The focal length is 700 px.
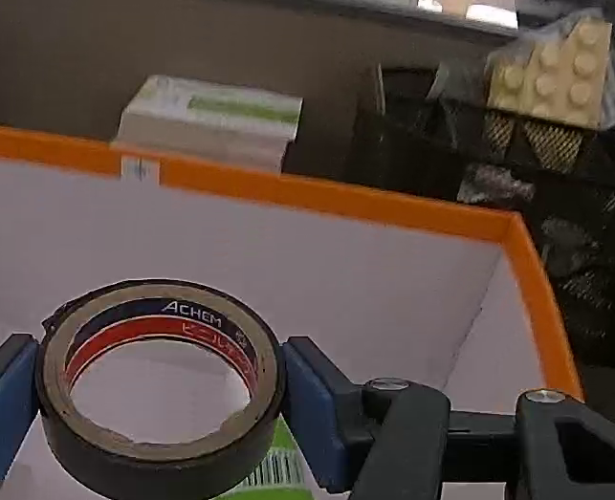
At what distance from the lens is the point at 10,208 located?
0.270 m

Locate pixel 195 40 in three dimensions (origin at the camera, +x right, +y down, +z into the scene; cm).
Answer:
(-6.3, -12.1, 39.7)

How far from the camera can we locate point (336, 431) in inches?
4.01

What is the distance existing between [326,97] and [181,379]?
0.622 ft

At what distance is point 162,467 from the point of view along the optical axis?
0.117m

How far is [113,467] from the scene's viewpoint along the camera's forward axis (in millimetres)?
116

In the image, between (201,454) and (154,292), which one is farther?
(154,292)

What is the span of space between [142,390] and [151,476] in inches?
7.17

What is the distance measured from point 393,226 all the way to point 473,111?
0.436 ft

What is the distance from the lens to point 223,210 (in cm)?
26.3

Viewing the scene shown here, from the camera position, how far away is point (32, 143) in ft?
0.832

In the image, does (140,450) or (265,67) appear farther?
(265,67)

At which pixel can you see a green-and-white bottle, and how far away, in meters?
(269, 494), 0.219 meters

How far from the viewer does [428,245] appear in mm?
265

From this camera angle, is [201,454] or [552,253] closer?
[201,454]

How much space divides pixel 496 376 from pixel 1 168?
20.3cm

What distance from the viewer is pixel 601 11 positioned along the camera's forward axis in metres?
0.376

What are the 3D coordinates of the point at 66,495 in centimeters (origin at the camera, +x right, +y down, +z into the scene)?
(-8.5, 9.3, 24.3)
